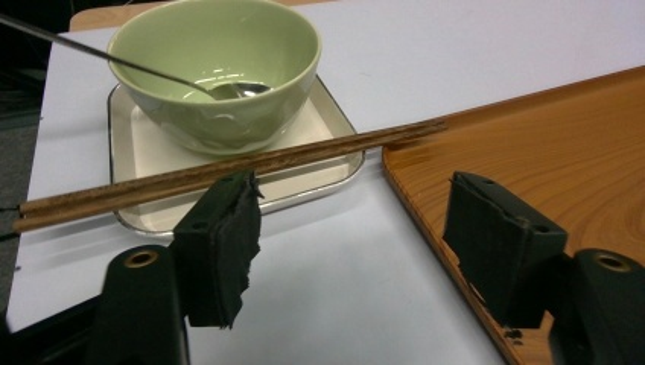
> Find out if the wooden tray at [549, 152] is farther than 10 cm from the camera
yes
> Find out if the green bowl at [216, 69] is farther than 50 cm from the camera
no
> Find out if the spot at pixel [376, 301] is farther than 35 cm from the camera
no
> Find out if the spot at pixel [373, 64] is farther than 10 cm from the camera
yes
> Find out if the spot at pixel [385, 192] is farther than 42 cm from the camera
no
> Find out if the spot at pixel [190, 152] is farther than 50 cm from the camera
no
